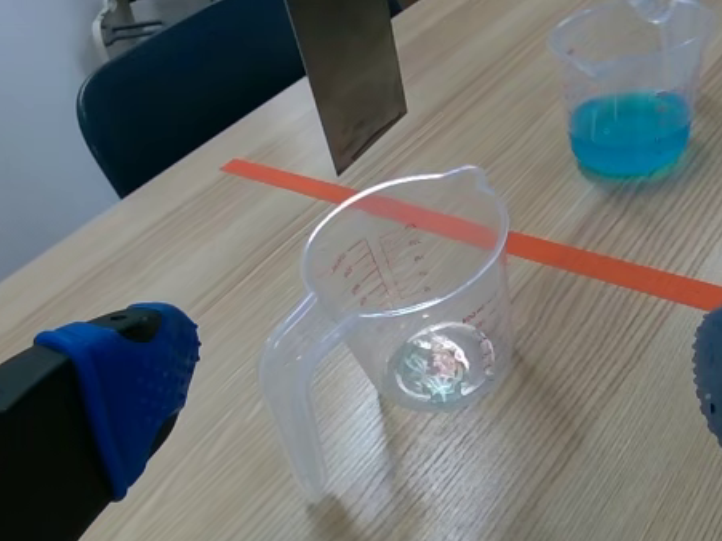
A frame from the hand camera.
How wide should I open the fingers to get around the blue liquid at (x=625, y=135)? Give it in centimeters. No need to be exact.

7 cm

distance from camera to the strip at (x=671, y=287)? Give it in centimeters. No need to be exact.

33 cm

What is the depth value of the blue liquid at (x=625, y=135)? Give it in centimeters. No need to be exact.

39 cm

